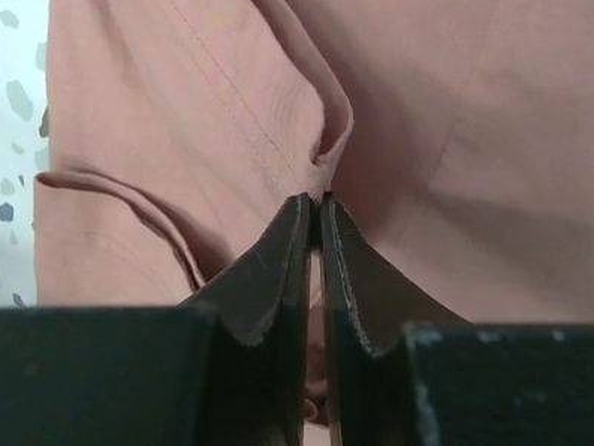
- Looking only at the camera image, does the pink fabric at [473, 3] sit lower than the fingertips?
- No.
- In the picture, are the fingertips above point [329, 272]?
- Yes.
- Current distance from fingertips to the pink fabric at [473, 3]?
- 67 mm.
